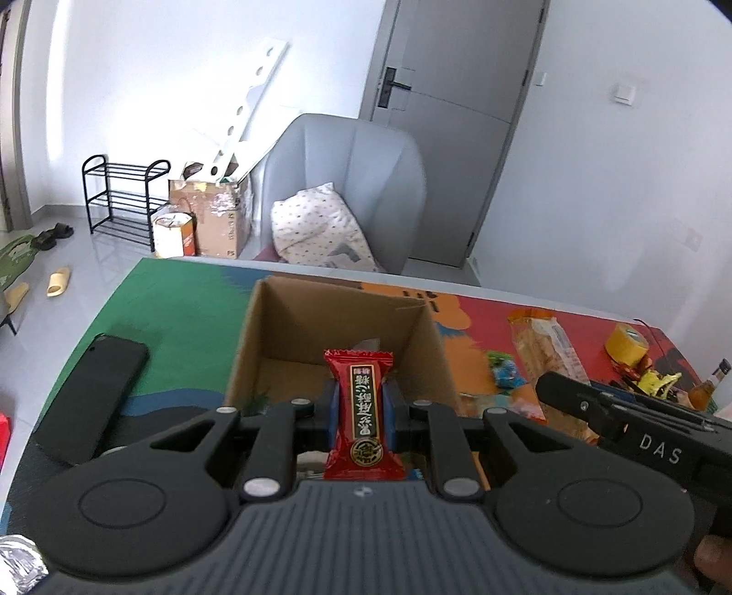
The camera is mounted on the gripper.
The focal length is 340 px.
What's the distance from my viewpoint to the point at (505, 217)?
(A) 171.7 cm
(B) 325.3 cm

(A)

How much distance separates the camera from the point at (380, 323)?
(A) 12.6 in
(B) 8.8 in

(A)

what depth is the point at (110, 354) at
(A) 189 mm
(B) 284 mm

(B)

